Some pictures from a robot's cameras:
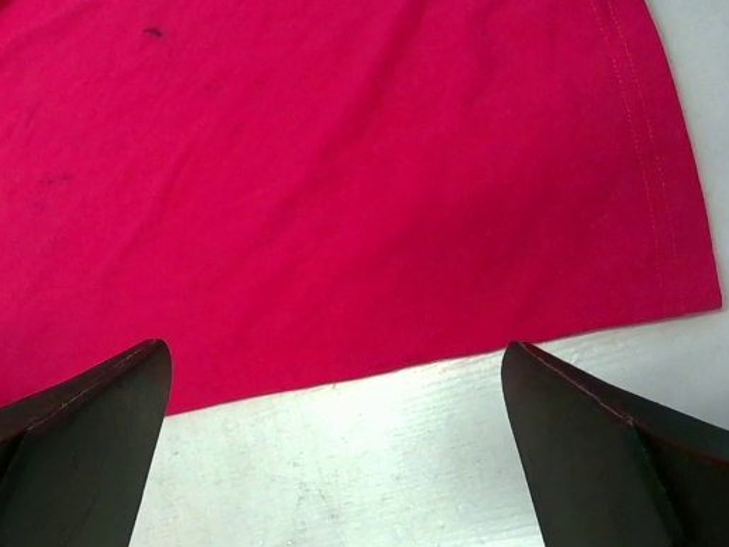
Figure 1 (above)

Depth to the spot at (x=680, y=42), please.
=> 24.9 cm, roughly.
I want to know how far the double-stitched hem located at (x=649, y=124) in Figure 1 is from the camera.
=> Approximately 24.8 cm.
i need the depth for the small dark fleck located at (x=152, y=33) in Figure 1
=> I'd estimate 39.0 cm.
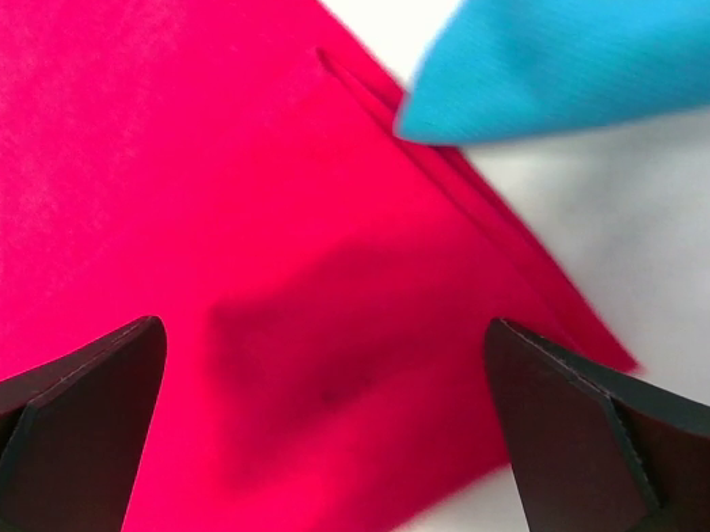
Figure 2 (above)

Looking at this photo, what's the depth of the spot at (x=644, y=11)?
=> Its depth is about 10.6 cm.
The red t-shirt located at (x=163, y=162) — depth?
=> The camera is 17.5 cm from the red t-shirt located at (x=163, y=162).
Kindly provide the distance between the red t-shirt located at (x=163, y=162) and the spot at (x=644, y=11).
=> They're about 14.0 cm apart.
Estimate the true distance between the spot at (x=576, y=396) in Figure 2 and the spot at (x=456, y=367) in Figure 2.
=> About 6.4 cm, straight-line.
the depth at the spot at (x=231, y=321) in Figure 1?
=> I'd say 31.9 cm.
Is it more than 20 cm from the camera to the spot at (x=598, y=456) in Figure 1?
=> No.
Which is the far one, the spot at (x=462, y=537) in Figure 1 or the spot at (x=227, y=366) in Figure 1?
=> That's the spot at (x=227, y=366) in Figure 1.
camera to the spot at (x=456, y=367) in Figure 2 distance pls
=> Approximately 15.8 cm.
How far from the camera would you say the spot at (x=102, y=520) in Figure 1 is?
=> Somewhere near 10.5 cm.
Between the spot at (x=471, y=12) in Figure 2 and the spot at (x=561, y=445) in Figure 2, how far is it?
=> Around 10.3 cm.
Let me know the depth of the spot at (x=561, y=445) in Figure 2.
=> That's 10.1 cm.
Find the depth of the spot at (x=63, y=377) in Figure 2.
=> Estimated at 9.6 cm.
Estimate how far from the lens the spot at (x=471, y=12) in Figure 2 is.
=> I'd estimate 13.5 cm.
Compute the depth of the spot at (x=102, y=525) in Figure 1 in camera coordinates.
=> Close to 10.5 cm.
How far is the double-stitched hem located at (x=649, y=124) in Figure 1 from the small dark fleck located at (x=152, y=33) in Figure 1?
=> 33.0 cm
